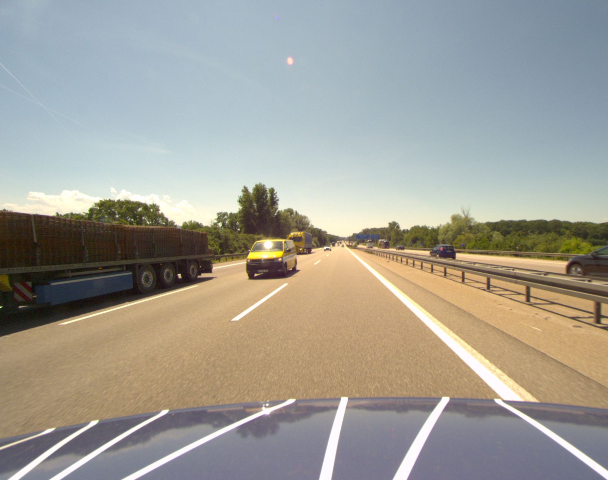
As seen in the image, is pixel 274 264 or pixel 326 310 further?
pixel 274 264

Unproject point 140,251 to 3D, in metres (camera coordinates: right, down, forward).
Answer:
(-5.51, 0.42, 11.27)

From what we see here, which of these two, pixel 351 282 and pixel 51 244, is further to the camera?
pixel 351 282

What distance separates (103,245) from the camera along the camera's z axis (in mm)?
9843

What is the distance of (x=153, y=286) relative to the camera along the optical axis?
38.8ft

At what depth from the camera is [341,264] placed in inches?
916

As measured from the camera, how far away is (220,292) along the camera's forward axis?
11.6 meters

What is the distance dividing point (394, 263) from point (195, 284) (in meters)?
14.4

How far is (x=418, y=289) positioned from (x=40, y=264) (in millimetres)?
10242

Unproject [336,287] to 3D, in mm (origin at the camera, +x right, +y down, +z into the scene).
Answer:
(1301, 1809, 11135)

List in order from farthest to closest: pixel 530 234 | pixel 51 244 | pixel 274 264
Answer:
pixel 530 234 > pixel 274 264 > pixel 51 244

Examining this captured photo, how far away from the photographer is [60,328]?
294 inches

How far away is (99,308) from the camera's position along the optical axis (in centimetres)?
959

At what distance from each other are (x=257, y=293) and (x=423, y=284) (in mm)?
6238

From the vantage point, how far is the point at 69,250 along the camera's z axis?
28.6ft

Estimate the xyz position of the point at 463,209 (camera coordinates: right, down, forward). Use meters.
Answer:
(41.94, -7.94, 72.96)

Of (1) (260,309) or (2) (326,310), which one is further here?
(1) (260,309)

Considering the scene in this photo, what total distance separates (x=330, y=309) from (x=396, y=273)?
903 centimetres

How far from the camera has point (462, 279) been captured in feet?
39.6

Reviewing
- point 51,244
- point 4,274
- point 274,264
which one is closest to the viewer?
point 4,274

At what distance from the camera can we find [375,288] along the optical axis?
418 inches

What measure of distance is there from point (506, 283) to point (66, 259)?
36.9 feet

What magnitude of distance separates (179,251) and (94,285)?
465 centimetres
